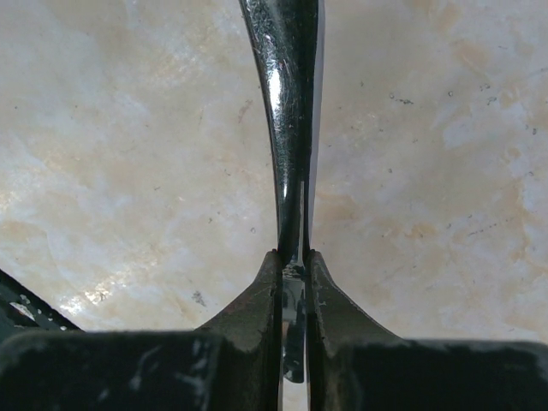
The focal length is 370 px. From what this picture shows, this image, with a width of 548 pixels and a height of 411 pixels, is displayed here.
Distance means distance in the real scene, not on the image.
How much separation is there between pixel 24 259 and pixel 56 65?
0.368 ft

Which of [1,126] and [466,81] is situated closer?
[466,81]

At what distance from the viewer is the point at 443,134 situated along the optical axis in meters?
0.17

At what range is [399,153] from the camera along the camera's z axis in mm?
172

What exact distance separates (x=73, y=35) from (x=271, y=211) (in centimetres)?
11.3

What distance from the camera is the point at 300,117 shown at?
10.1 centimetres

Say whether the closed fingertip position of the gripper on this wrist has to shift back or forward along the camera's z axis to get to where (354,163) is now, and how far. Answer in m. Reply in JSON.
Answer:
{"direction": "forward", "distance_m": 0.028}

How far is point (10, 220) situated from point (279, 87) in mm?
177

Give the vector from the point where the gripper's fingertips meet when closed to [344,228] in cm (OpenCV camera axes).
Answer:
(2.8, -0.9, 4.6)

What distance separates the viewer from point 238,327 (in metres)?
0.08

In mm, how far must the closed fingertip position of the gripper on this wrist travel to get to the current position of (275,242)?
53

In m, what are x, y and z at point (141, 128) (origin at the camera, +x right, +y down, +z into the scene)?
(-0.060, -0.035, 0.174)

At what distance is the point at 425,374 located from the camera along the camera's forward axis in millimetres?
30

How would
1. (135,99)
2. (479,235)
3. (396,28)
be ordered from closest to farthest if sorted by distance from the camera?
(396,28) < (135,99) < (479,235)

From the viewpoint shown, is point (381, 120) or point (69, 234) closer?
point (381, 120)

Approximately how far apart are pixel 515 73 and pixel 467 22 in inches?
1.28

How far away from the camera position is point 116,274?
0.22m

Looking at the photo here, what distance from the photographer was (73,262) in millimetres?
214

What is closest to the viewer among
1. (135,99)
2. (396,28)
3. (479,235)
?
(396,28)

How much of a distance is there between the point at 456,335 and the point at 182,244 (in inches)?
7.12

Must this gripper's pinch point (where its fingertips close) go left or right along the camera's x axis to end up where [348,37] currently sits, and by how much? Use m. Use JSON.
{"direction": "right", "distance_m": 0.021}

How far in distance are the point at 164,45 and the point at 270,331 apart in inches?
5.09

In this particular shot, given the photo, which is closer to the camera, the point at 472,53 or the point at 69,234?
the point at 472,53

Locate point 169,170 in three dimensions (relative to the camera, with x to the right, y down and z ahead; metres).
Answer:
(-0.050, -0.017, 0.184)

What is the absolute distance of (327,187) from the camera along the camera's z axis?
18.3 centimetres

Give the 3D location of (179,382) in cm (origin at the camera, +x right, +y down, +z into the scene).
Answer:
(-0.8, 1.5, 3.1)

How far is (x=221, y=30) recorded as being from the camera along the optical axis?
0.15 metres
